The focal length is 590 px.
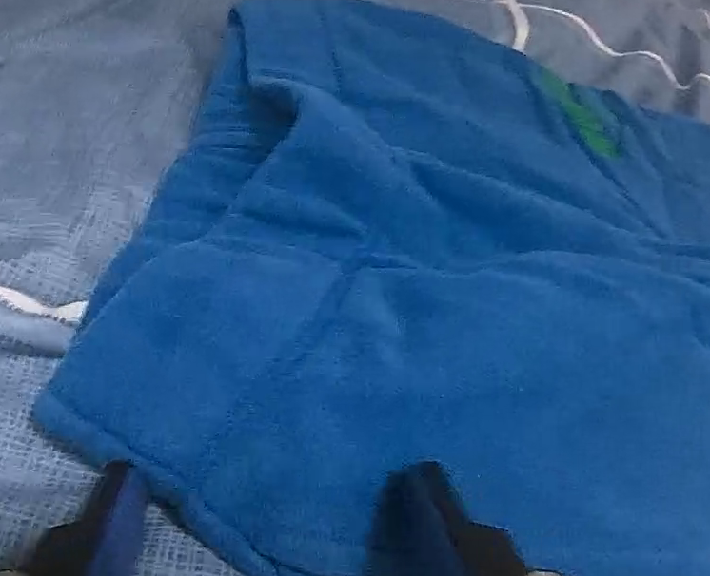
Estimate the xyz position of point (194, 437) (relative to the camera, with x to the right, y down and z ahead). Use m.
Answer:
(-0.030, 0.028, 0.104)

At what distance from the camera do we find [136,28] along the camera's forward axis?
0.773 ft

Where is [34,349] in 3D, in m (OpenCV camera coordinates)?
(-0.073, 0.013, 0.119)

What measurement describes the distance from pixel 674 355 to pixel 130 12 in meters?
0.266

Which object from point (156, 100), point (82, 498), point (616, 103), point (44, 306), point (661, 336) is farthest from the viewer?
point (616, 103)

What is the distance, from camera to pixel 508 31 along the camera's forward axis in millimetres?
321

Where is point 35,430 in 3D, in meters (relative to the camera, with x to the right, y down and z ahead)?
(-0.066, 0.029, 0.106)

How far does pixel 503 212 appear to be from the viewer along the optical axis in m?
0.183

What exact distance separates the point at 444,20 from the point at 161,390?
0.252 metres

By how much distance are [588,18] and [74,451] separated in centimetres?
42.7

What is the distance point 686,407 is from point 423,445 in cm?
8.5

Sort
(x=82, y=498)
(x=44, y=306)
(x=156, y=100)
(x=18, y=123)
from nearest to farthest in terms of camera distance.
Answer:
(x=82, y=498)
(x=44, y=306)
(x=18, y=123)
(x=156, y=100)

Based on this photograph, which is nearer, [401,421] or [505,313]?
[401,421]

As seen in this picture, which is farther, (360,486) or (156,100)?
(156,100)

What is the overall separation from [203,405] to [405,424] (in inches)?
1.60

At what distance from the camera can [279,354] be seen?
0.117m

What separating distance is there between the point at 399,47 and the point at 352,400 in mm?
190

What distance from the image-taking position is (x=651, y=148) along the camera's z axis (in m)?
0.283

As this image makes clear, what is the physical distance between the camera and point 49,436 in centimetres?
10.7

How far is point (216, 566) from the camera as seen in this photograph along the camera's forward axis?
3.96 inches

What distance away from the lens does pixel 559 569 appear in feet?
0.354

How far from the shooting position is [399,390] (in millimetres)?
120

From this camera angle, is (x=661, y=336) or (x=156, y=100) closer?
(x=661, y=336)
